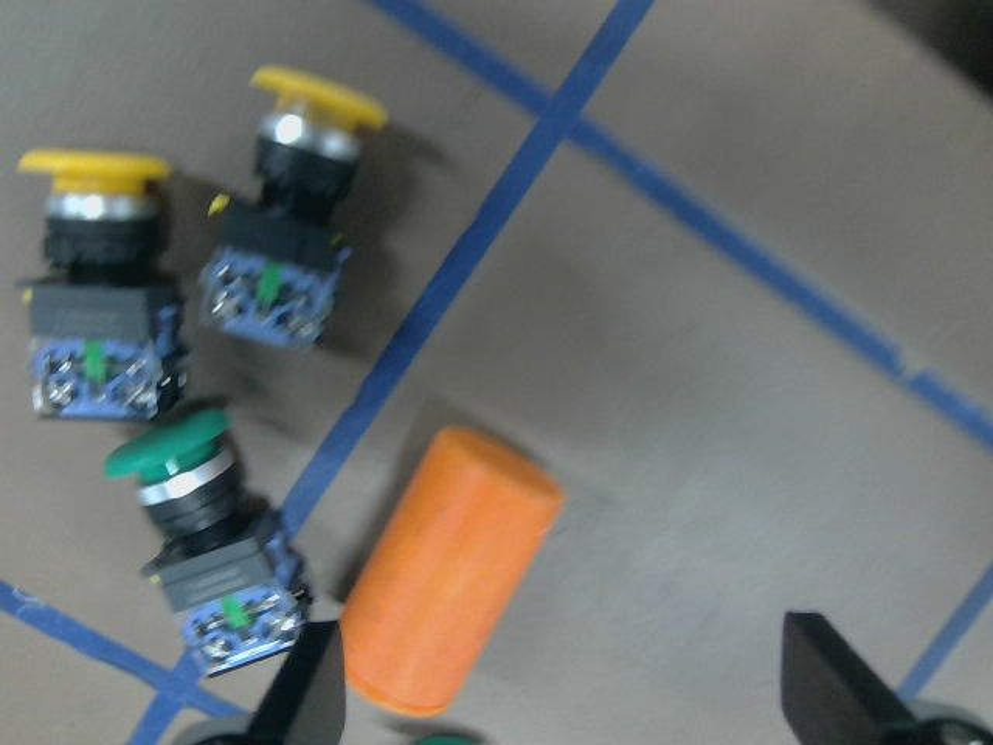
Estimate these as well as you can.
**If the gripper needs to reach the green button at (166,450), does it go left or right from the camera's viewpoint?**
left

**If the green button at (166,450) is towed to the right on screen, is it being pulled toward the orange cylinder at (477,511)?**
yes

